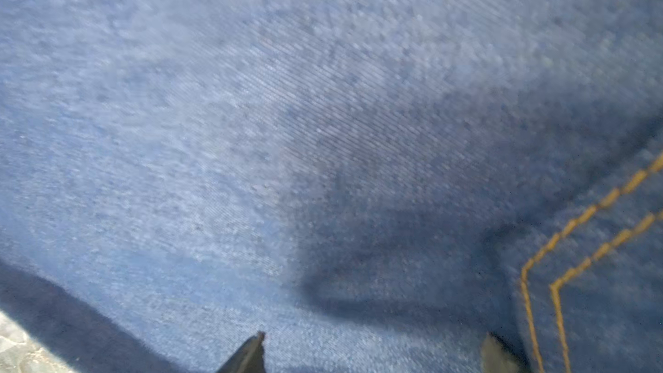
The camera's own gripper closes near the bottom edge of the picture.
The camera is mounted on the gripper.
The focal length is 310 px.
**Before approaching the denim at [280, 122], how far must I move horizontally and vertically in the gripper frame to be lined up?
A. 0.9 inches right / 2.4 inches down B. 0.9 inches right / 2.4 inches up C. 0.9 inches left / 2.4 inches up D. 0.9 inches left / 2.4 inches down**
C

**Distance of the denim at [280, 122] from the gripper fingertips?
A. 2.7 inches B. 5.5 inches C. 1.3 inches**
A

